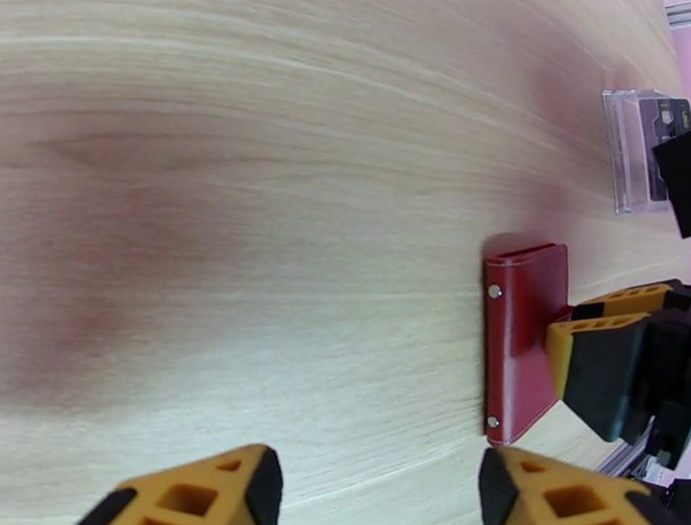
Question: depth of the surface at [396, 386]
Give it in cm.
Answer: Close to 18.3 centimeters.

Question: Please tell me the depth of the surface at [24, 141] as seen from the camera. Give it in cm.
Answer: The depth is 10.1 centimeters.

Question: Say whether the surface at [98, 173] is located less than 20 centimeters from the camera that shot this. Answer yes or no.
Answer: Yes.

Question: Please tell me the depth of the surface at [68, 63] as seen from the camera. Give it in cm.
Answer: Roughly 10.5 centimeters from the viewpoint.

